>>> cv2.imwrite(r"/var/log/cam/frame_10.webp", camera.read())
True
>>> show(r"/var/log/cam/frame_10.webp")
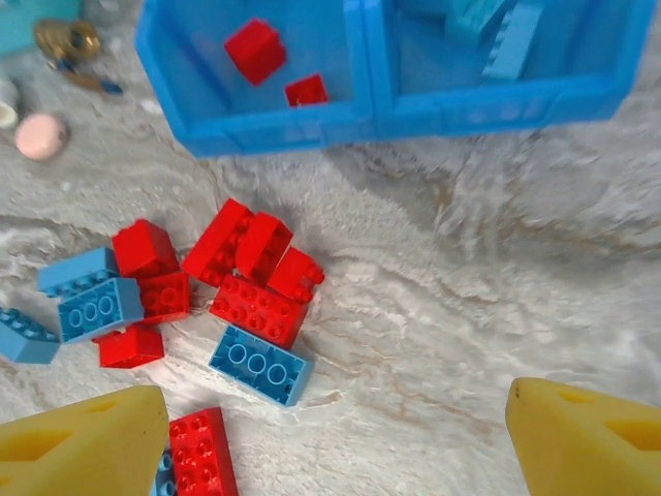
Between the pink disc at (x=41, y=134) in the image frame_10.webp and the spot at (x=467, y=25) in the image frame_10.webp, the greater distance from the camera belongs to the pink disc at (x=41, y=134) in the image frame_10.webp.
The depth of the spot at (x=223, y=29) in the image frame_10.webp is 35.8 centimeters.
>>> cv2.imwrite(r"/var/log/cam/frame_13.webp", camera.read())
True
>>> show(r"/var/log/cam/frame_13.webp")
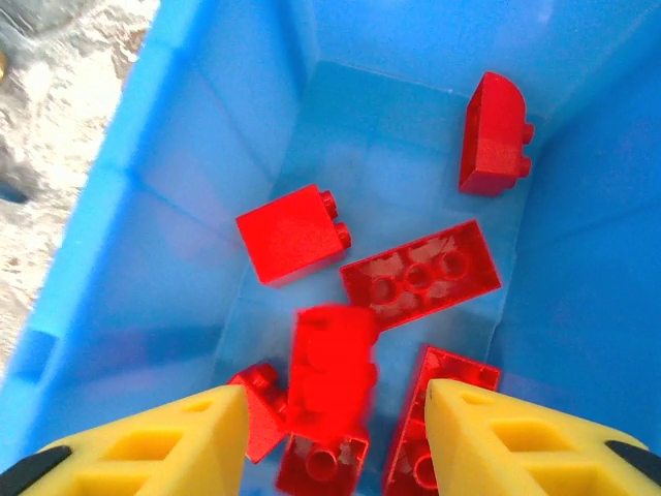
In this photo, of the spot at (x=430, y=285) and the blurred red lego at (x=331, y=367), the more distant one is the spot at (x=430, y=285).
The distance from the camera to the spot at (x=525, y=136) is 17.7 centimeters.
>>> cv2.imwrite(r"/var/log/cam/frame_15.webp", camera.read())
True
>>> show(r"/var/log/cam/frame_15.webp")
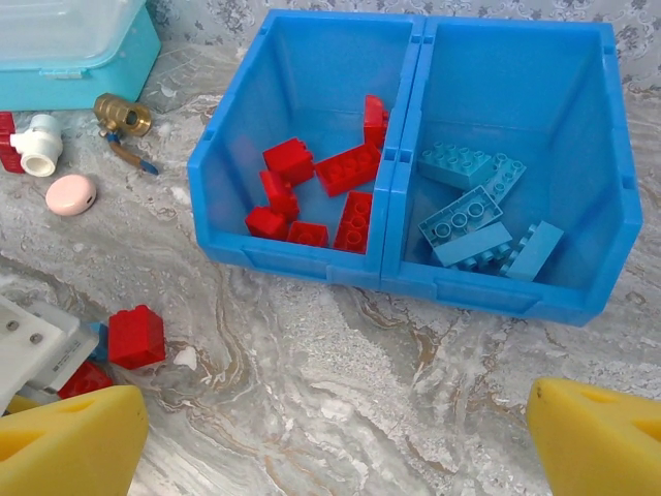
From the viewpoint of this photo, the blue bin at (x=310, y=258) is 31.4 centimeters away.
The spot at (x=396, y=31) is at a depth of 36.9 centimeters.
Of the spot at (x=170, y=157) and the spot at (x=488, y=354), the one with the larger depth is the spot at (x=170, y=157).
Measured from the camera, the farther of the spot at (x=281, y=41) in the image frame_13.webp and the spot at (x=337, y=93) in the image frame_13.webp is the spot at (x=337, y=93) in the image frame_13.webp.
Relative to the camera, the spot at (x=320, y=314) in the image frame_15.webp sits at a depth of 34.8 centimeters.
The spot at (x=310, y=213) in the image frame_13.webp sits 17.3 centimeters from the camera.
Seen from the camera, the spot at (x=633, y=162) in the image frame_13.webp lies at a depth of 12.3 centimeters.
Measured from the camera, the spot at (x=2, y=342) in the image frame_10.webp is 31.3 centimeters away.
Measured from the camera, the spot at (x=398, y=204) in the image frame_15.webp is 27.1 centimeters away.
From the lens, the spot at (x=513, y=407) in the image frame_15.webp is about 29.7 centimeters away.
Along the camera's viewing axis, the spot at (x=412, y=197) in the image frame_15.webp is 35.8 centimeters out.
